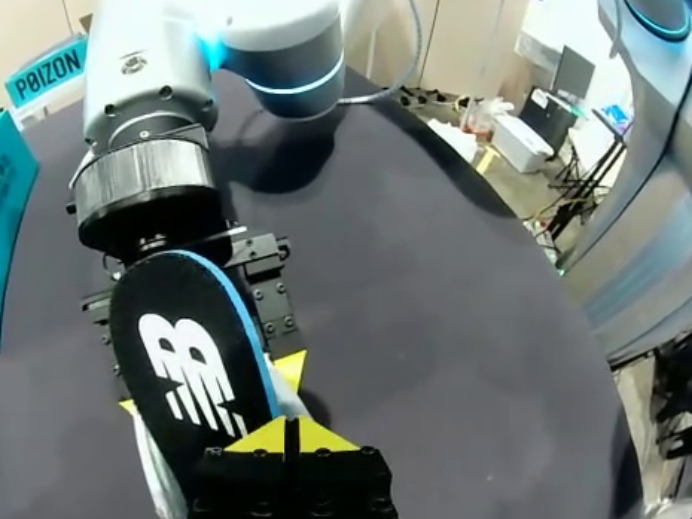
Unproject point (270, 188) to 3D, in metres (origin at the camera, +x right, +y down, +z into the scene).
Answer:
(-0.081, -0.080, 0.334)

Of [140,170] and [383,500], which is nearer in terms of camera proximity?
[383,500]

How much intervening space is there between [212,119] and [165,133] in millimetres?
46

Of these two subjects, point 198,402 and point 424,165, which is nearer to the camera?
point 198,402

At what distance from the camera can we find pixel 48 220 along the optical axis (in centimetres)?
27.0

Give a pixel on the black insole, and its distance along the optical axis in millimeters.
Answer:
[183, 356], 99 millimeters

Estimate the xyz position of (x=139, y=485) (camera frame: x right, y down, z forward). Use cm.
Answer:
(-14.4, 16.2, 14.6)

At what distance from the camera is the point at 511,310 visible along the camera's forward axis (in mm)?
289

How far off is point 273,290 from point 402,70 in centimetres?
242.5

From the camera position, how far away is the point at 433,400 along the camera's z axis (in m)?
0.225

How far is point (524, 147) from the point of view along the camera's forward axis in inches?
72.10

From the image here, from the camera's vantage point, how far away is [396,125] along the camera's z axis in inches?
18.03

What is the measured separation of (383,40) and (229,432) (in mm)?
2356

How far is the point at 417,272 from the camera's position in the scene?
0.295 m

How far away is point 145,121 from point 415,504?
0.312 metres

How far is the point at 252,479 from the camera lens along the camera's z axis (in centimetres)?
6.5

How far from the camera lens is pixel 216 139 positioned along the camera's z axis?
1.260 ft

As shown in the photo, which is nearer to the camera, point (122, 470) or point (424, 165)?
point (122, 470)
